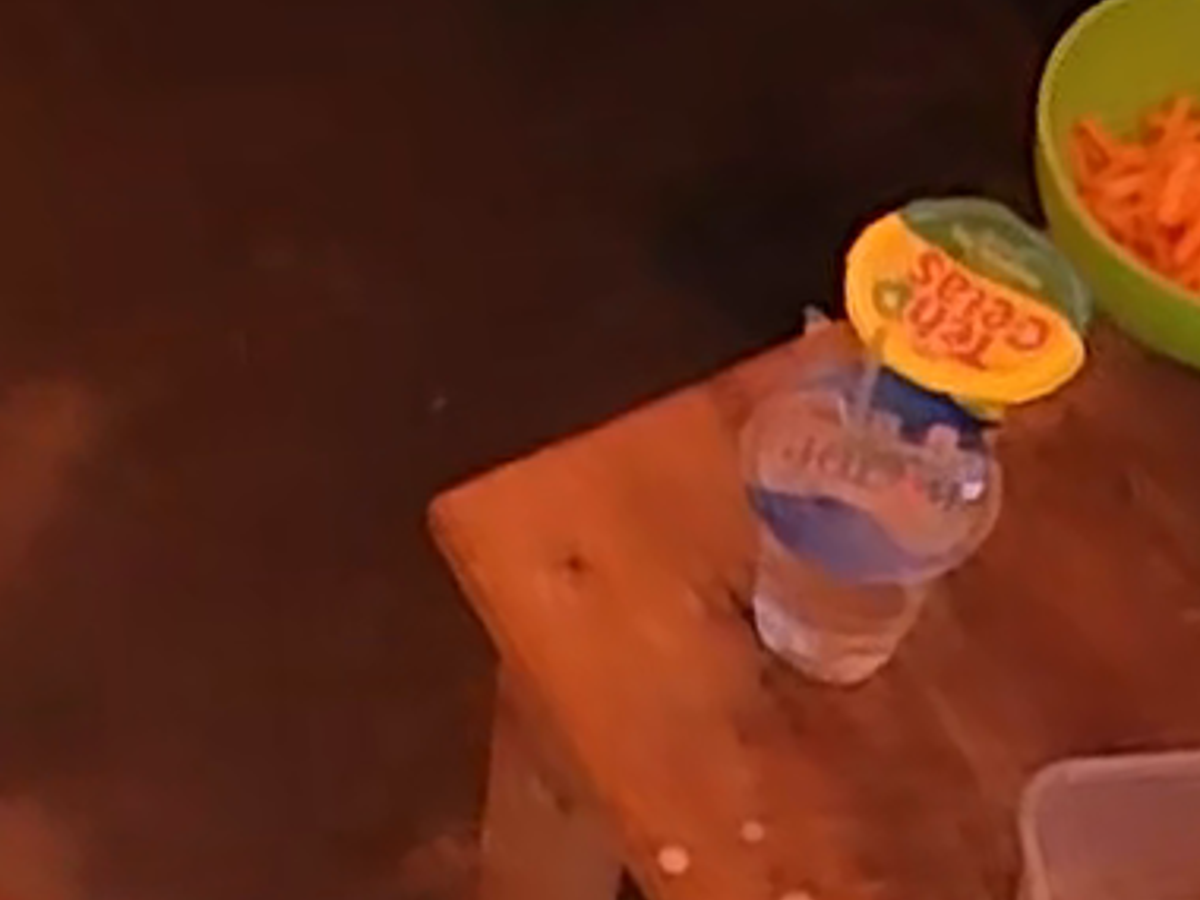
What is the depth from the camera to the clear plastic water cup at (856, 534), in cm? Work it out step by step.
Edge pixels: (849, 352), (849, 687)
True size across the line of sight ≈ 10.0 cm
Apparent size = 687 - 352 = 335 px
Focal length ≈ 2310 px
Distance from the camera = focal length · true size / apparent size = 2310 · 10.0 / 335 = 69.0 cm
